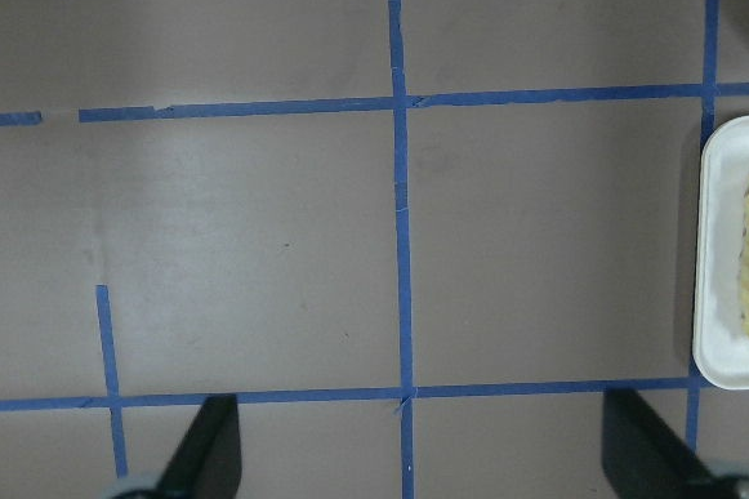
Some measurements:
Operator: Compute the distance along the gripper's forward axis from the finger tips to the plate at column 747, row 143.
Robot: Approx. 12.3 inches.
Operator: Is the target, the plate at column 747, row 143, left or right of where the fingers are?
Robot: Right.
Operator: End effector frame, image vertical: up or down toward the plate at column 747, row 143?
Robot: Up.
